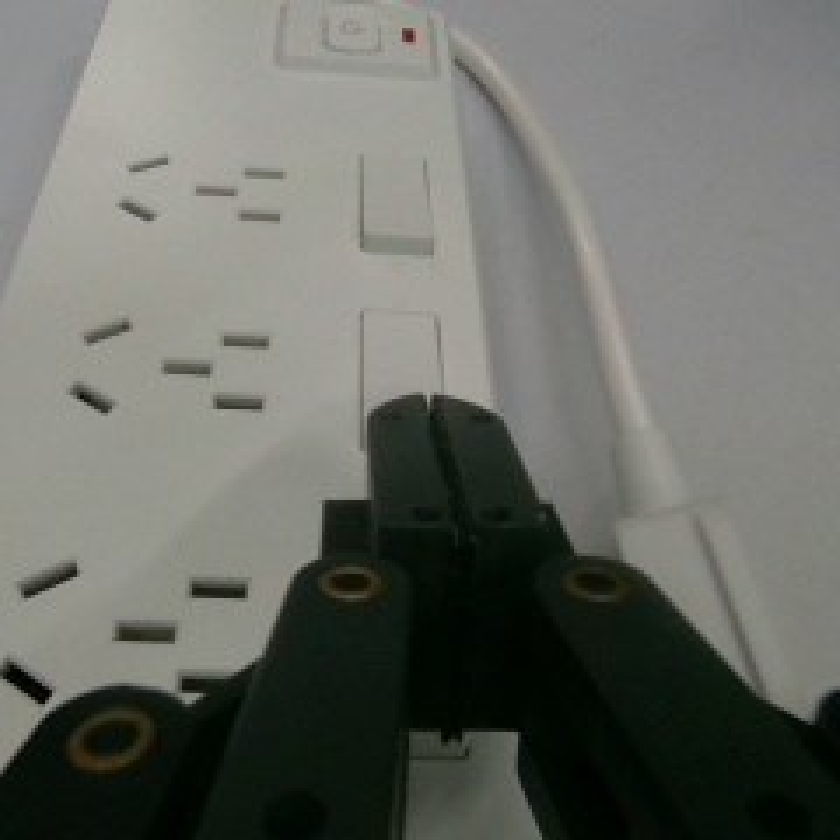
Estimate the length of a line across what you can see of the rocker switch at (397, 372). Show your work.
True span ~ 1.4 cm
Opposite edges: (362, 372), (442, 372)
Apparent span = 442 - 362 = 80 px
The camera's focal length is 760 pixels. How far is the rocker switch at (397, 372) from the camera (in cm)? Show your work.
Distance = focal length * true span / apparent span = 760 * 1.4 / 80 = 13.3 cm
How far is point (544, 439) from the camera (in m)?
0.153
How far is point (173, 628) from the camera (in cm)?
10.2
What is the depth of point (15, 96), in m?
0.200
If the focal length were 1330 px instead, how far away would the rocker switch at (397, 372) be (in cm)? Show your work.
Distance = focal length * true span / apparent span = 1330 * 1.4 / 80 = 23.3 cm
